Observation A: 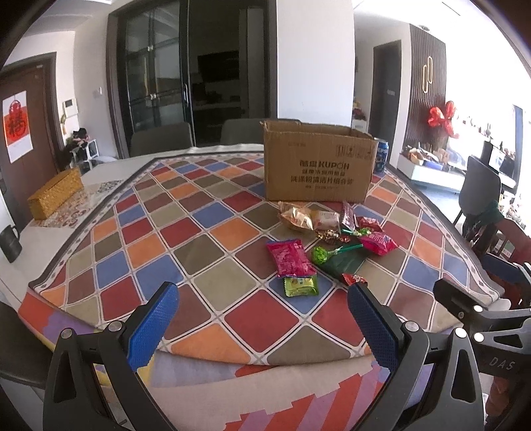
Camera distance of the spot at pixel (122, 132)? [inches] 58.6 inches
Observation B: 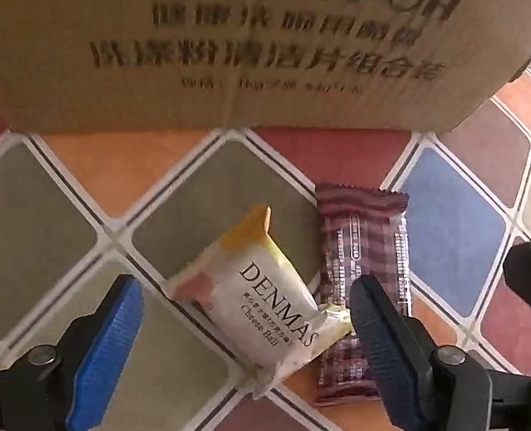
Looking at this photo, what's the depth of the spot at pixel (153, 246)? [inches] 5.8 inches
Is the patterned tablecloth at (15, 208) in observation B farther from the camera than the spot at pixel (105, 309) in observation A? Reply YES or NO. NO
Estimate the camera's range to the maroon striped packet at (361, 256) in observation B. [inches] 6.1 inches
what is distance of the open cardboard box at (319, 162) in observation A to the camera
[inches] 14.6 inches
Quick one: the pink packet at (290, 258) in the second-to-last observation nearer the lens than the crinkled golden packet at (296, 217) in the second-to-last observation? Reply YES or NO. YES
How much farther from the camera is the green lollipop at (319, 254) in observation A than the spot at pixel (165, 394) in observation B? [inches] 5.9 inches
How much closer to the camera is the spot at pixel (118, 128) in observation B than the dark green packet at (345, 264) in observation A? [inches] 4.7 inches
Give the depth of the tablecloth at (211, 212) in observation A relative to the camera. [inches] 16.0 inches
